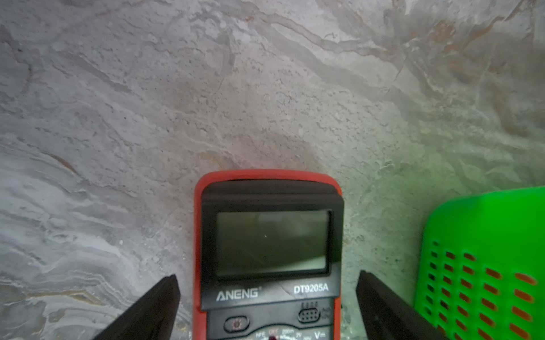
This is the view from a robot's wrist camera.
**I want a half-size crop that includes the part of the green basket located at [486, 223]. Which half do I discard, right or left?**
left

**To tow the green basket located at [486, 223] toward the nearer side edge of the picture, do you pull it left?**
no

